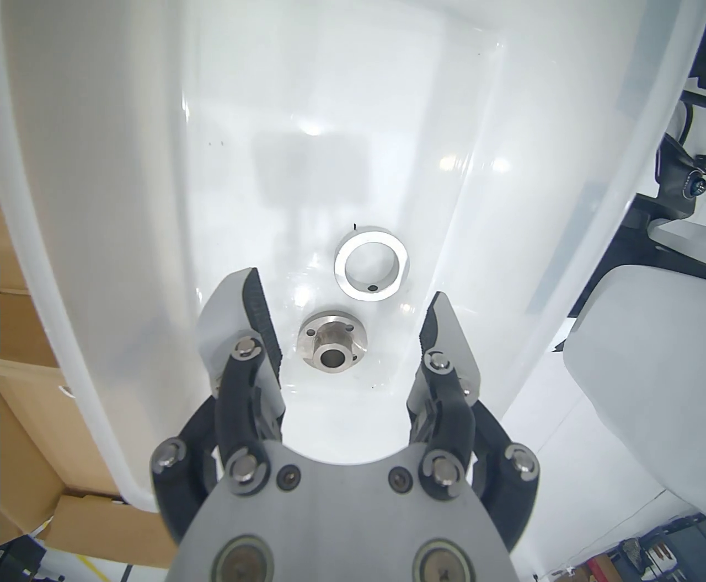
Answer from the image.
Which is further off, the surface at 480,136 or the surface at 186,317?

The surface at 186,317.

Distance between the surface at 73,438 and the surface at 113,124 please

Approx. 34.0 cm.

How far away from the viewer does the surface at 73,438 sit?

Approx. 26.3 cm.

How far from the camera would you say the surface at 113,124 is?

Approx. 11.0 cm.

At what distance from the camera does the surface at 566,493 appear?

Approx. 177.4 cm.

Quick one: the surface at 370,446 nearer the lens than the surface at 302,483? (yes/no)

No.

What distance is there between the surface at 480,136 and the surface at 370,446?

Approx. 30.2 cm.

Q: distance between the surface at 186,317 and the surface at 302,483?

Approx. 17.8 cm.

